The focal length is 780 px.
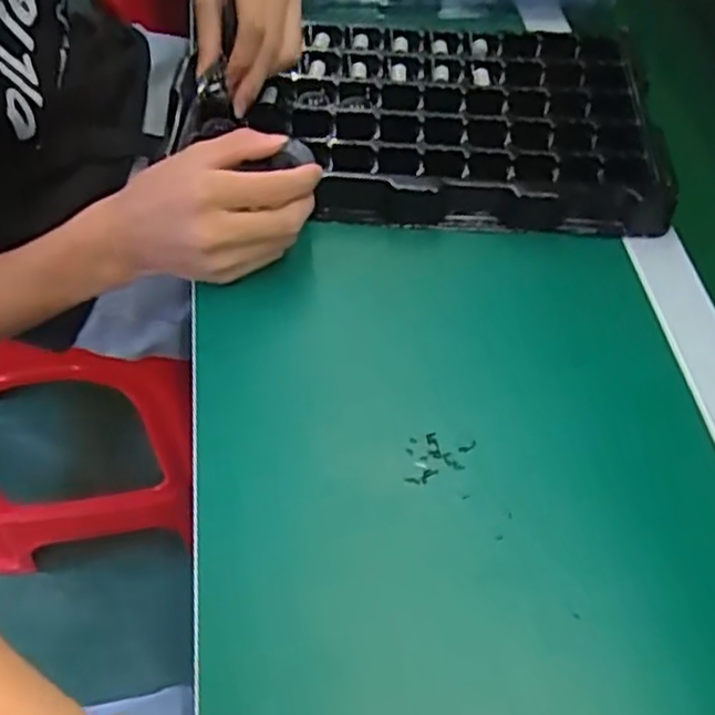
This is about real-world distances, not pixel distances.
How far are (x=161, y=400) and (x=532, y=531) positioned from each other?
1.843ft

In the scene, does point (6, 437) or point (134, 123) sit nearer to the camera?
point (134, 123)

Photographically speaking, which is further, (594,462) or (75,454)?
(75,454)

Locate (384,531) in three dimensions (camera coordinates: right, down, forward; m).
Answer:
(0.015, 0.094, 0.421)

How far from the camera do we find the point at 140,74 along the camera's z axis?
76.3 cm

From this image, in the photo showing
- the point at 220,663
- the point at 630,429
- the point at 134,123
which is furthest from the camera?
the point at 134,123

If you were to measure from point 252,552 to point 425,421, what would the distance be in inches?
4.75

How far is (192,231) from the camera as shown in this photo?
457 millimetres

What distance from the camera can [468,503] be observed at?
42.2 centimetres

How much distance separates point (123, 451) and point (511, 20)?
2.881 ft

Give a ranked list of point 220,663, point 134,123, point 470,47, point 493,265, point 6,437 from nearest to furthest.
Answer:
point 220,663
point 493,265
point 470,47
point 134,123
point 6,437

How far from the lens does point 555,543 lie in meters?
0.41

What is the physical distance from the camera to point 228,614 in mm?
411

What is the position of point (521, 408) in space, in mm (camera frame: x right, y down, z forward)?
(97, 30, 455)

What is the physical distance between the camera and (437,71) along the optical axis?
60.6 cm

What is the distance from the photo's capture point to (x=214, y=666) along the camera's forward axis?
406 millimetres

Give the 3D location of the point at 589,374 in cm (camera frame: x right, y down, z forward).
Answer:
(14.3, 1.1, 47.7)

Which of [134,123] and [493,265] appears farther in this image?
[134,123]

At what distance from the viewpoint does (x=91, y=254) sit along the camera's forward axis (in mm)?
505

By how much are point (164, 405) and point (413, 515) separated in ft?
1.71

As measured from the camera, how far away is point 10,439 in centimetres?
121.3

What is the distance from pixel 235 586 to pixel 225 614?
1.5cm

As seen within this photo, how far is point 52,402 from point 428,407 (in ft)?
2.95
